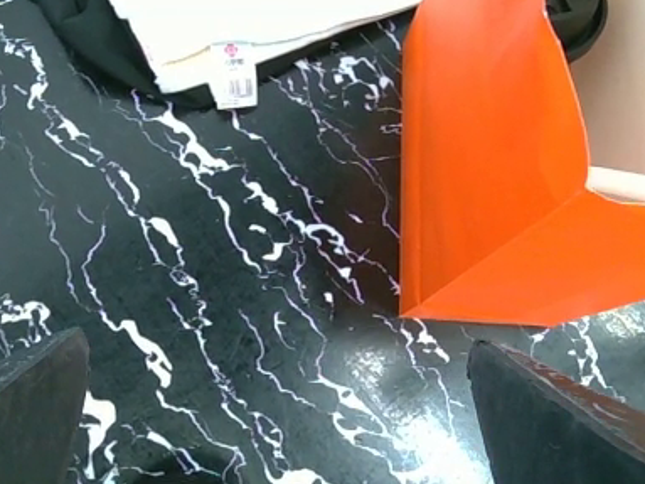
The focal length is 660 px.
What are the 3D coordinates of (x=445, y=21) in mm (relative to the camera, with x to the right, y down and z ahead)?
(66, -120, 364)

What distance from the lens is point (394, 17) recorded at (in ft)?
1.670

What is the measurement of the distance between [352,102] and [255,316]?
0.568 ft

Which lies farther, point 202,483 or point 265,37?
point 265,37

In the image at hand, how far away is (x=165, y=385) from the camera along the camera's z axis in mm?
424

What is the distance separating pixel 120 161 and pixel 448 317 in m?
0.250

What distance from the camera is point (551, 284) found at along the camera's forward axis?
0.317 m

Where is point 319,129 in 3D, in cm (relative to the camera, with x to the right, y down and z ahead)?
(-0.3, -8.1, 48.0)

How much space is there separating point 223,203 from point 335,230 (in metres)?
0.081

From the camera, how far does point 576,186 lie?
201 millimetres

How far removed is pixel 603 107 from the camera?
0.414m

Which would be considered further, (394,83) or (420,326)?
(394,83)

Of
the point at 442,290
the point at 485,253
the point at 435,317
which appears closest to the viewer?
the point at 485,253

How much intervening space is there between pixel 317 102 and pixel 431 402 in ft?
0.747

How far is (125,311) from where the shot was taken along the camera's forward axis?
1.421 feet

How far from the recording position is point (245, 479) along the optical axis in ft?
1.360

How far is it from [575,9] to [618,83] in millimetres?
58

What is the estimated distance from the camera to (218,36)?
0.458 m

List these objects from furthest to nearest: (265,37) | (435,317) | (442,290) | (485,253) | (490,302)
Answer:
(265,37)
(435,317)
(490,302)
(442,290)
(485,253)

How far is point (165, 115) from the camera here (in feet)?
1.544

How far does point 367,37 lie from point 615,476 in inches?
17.90

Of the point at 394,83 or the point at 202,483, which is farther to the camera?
the point at 394,83

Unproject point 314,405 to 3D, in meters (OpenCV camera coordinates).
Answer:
(-0.006, 0.108, 0.431)
